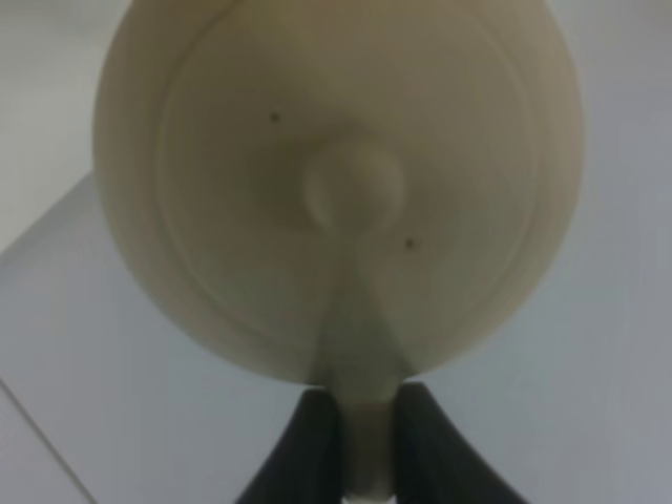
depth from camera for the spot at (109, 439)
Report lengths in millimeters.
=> The depth is 332 mm.
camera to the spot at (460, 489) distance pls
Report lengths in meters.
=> Estimated at 0.081 m.
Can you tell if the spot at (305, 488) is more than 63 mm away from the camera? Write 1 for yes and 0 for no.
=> 1
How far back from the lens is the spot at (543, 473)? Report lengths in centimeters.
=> 30.9 cm from the camera.
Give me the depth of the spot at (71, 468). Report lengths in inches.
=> 13.4 in, roughly.
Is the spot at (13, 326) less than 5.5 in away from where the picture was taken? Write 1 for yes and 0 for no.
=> 0
